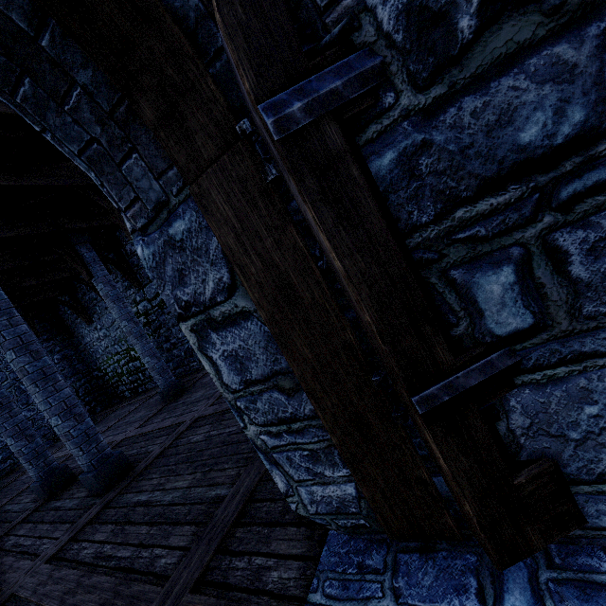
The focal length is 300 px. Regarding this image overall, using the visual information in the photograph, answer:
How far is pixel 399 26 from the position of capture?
0.97m

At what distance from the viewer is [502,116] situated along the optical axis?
3.11ft

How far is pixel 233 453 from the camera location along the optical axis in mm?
3906

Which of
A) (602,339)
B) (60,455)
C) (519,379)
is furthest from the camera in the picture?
(60,455)

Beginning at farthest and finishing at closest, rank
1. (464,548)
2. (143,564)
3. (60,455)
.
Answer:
(60,455) → (143,564) → (464,548)

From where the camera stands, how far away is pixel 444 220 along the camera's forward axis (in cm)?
111

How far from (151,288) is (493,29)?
12.5 m

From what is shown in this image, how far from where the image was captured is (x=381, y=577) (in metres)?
1.63

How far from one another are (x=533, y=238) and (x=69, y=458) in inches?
459

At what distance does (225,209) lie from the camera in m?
1.44

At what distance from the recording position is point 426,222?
1132 mm

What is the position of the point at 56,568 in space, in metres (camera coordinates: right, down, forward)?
(-2.79, 3.00, 3.42)

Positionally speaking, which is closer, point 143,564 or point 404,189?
point 404,189

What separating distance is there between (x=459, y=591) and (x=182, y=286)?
2045 millimetres

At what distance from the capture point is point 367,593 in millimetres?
1588

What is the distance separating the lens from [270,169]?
1.23 meters

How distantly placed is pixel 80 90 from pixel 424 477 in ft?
8.07

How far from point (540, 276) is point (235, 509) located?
9.84 ft

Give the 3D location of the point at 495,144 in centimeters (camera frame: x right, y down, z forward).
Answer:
(62, -51, 98)

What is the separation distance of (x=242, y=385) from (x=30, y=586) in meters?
4.03

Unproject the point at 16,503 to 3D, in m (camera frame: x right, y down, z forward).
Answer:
(-6.74, 4.71, 7.13)

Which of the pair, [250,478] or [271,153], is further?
[250,478]

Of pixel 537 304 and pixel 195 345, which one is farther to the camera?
pixel 195 345
